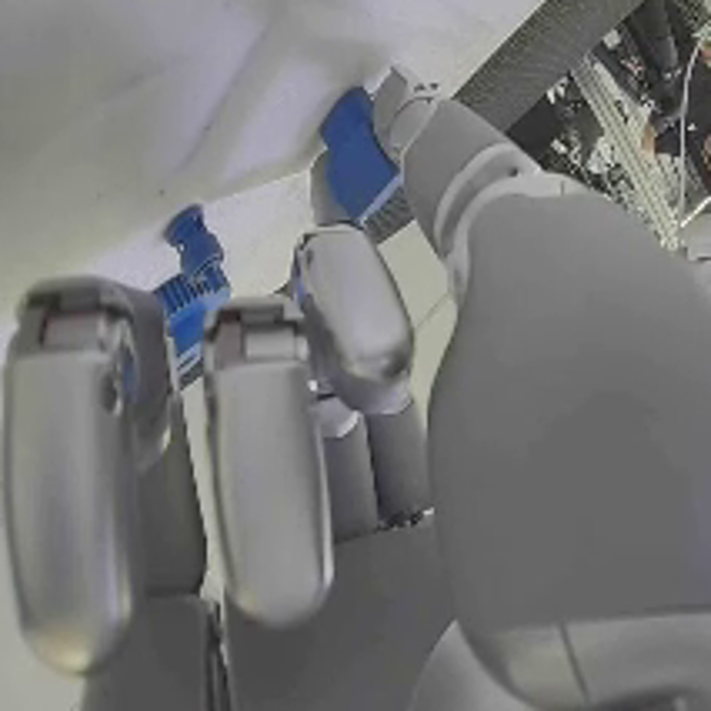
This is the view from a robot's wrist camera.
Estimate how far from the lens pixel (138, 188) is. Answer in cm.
It's 10 cm away.
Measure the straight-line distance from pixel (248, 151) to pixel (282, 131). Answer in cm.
roughly 1 cm
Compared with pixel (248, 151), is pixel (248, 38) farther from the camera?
No.
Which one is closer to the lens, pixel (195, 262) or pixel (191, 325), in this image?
Looks like pixel (195, 262).
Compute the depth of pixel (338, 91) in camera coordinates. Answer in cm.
Pixel (338, 91) sits about 13 cm away.
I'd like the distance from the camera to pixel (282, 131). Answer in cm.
That's 13 cm.
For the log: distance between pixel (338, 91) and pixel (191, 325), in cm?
9 cm or so.
